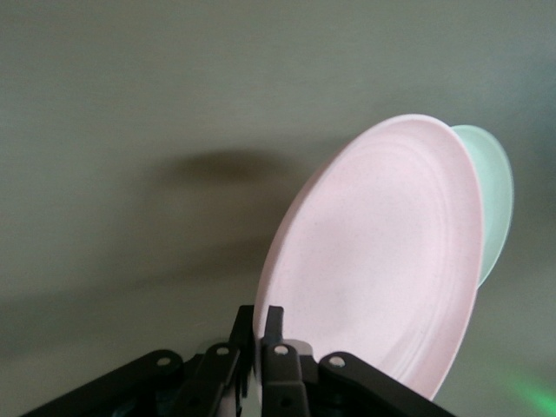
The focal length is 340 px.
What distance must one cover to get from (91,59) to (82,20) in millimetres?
22

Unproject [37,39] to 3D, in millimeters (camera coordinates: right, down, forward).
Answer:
(-141, -100, 193)

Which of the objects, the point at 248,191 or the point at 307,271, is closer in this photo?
the point at 307,271

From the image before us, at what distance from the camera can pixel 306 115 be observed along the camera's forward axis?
27.8cm

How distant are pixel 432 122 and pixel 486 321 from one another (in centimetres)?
38.7

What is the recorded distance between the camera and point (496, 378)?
48.8 centimetres

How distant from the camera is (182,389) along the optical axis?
0.091 metres

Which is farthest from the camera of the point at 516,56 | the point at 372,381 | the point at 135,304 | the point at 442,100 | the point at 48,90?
the point at 516,56

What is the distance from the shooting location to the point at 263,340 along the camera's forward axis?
0.130 m

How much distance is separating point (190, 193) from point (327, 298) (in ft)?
0.412

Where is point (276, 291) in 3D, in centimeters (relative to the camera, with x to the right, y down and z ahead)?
(-0.2, 3.9, 16.5)

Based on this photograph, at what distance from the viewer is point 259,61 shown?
25.2cm

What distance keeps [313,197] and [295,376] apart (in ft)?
0.282

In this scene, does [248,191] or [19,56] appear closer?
[19,56]

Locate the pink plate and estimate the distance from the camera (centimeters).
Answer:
(382, 261), 20.7 centimeters

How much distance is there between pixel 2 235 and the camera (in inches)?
7.96

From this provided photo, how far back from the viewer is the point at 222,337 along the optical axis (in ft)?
0.922

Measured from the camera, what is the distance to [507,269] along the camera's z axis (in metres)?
0.449
